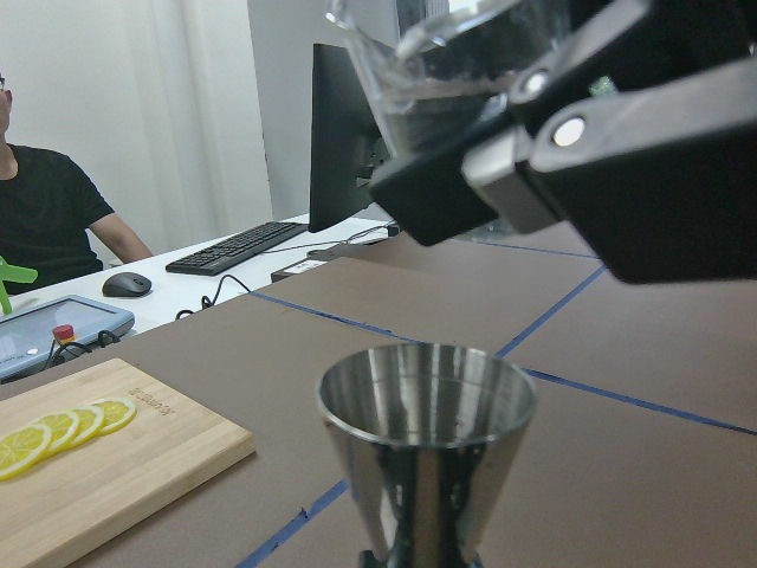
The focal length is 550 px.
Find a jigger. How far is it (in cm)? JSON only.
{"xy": [427, 420], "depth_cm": 15.3}
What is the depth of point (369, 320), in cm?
69.2
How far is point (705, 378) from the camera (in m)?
0.516
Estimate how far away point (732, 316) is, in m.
0.643
